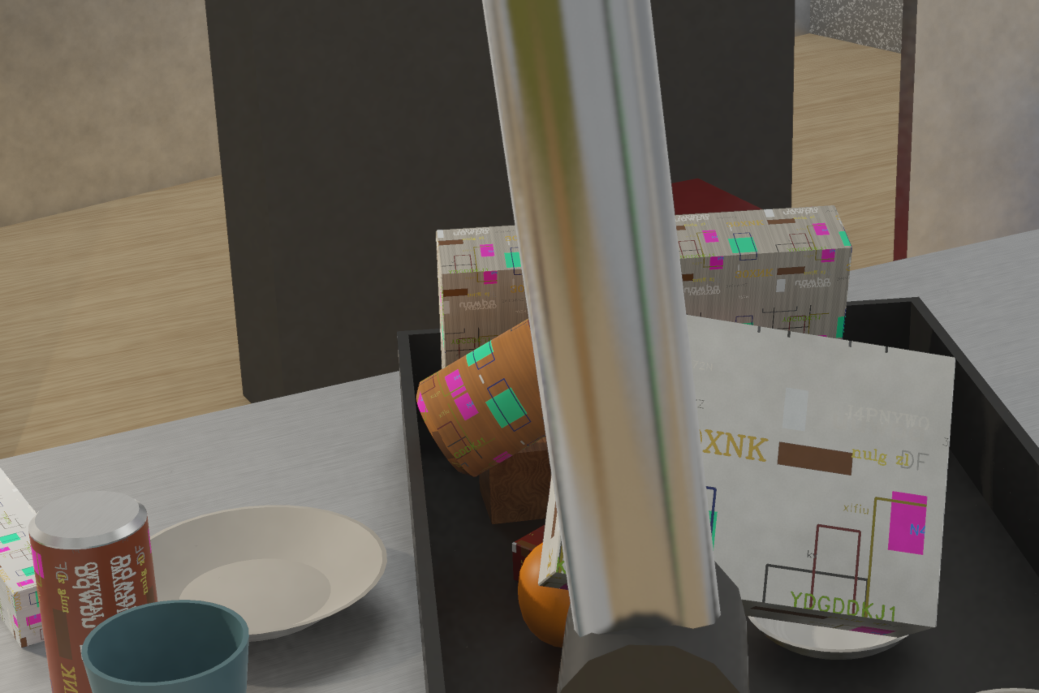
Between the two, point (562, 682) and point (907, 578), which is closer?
point (562, 682)

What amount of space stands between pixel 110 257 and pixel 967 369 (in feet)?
8.576

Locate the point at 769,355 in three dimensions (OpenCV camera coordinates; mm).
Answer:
(140, 5, 1106)

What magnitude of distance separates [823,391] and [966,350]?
527 millimetres

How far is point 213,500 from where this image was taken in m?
1.393

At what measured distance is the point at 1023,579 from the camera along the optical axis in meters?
1.241

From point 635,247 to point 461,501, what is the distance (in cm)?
68.9

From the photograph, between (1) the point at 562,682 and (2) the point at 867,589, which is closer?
(1) the point at 562,682

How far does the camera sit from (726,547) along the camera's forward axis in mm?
1077

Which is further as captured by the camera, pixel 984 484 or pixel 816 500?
pixel 984 484

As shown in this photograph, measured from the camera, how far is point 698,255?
52.55 inches

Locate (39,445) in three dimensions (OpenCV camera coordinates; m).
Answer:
(-0.722, 0.148, 2.958)

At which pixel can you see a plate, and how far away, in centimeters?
(269,564), 129.3 centimeters

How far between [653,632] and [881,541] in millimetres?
368

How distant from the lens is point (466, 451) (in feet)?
4.154

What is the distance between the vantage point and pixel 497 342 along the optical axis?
127.5 cm

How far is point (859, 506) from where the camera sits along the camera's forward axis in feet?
3.584

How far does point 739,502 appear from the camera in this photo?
1.084m
